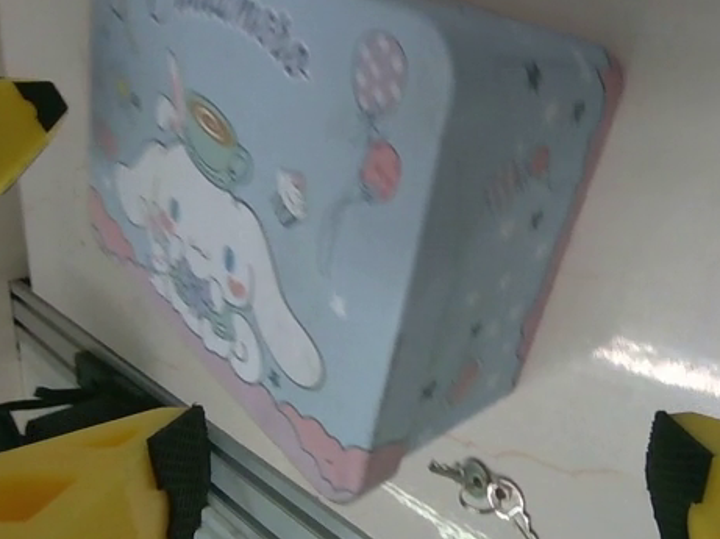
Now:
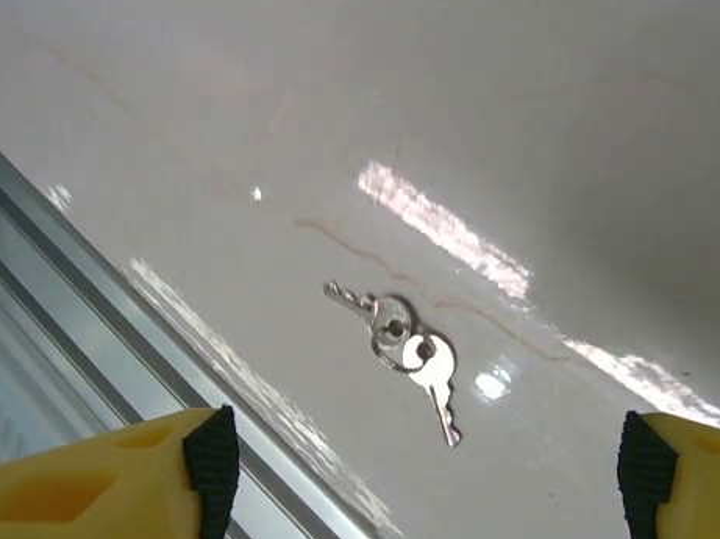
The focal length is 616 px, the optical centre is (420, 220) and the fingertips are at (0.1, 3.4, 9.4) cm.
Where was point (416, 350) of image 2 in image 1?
[494, 494]
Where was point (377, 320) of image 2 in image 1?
[465, 479]
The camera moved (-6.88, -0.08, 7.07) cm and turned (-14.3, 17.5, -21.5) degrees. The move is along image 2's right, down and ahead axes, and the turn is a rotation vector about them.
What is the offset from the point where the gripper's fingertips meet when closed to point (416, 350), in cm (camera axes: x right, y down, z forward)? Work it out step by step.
Same point in image 1: (494, 494)
Lens distortion: small
Without the rotation = (494, 494) rotated by (14.3, -17.5, 21.5) degrees = (235, 306)
Parallax in x = 235 - 416 = -181 px
Pixels from centre = 235 - 420 = -185 px
Depth = (focal length * move right - pixels from centre * move ahead) / parallax = (616 * (-6.88) - (-185) * 7.07) / (-181) = (-4238.08 - (-1307.95)) / (-181) = -2930.13 / (-181) = 16.2 cm
Right of the camera = (x - centre x) * depth / focal length = (416 - 420) * 16.2 / 616 = -0.1 cm
Down from the camera = (y - centre y) * depth / focal length = (350 - 220) * 16.2 / 616 = 3.4 cm
From the fingertips = (right, down, depth) - fingertips = (-0.1, 3.4, 16.2) - (0.1, 3.4, 9.4) = (-0.2, 0.0, 6.8) cm
Between the fingers? no
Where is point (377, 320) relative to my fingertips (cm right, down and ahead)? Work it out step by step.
Same point in image 1: (465, 479)
Lens distortion: small
Without the rotation = (465, 479) rotated by (14.3, -17.5, 21.5) degrees = (212, 285)
Parallax in x = 212 - 377 = -165 px
Pixels from centre = 212 - 420 = -208 px
Depth = (focal length * move right - pixels from centre * move ahead) / parallax = (616 * (-6.88) - (-208) * 7.07) / (-165) = (-4238.08 - (-1470.56)) / (-165) = -2767.52 / (-165) = 16.8 cm
Right of the camera = (x - centre x) * depth / focal length = (377 - 420) * 16.8 / 616 = -1.2 cm
Down from the camera = (y - centre y) * depth / focal length = (320 - 220) * 16.8 / 616 = 2.7 cm
From the fingertips = (right, down, depth) - fingertips = (-1.2, 2.7, 16.8) - (0.1, 3.4, 9.4) = (-1.3, -0.7, 7.4) cm
Between the fingers? no
